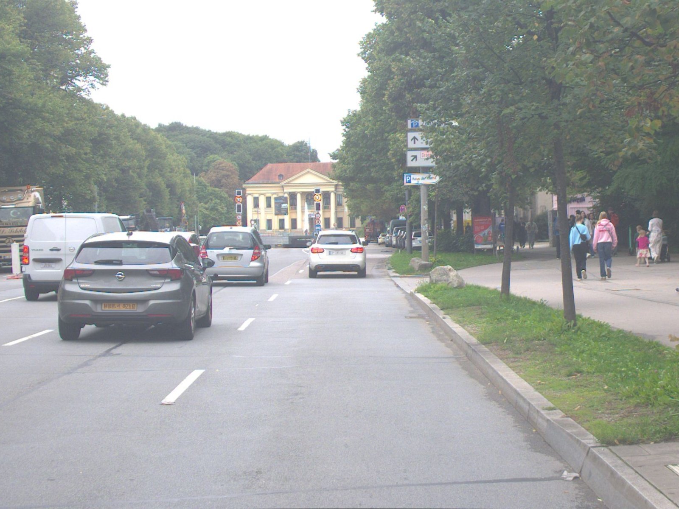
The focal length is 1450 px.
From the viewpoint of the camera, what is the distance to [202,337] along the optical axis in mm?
18910

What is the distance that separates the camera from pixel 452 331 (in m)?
19.9

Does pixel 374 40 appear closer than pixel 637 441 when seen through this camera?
No

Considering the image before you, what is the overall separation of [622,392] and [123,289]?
862 cm

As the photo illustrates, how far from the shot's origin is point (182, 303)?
60.4 feet

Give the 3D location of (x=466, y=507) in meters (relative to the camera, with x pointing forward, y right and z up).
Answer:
(7.80, 0.68, -1.35)

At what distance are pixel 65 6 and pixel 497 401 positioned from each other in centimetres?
6725

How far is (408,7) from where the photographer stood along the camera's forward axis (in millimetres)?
57488

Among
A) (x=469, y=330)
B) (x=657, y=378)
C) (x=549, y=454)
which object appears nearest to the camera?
(x=549, y=454)

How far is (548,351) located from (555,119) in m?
2.87

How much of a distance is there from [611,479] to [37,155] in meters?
64.2

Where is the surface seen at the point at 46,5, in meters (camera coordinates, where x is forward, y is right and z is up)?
(76.26, -15.35, 12.94)

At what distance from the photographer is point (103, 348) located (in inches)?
685

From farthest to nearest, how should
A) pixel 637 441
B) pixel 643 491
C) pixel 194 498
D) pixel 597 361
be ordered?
pixel 597 361, pixel 637 441, pixel 194 498, pixel 643 491

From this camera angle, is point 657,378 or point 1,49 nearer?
point 657,378

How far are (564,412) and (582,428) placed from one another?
0.93 metres

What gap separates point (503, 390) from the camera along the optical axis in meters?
13.1

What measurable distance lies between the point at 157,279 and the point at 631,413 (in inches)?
371

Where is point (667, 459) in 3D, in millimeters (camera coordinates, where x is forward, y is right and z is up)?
(8202, 1856, -1151)

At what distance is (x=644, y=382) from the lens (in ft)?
36.6

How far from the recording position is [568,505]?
794 cm

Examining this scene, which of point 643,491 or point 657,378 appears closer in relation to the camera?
point 643,491

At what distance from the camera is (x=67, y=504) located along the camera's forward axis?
7.94 meters
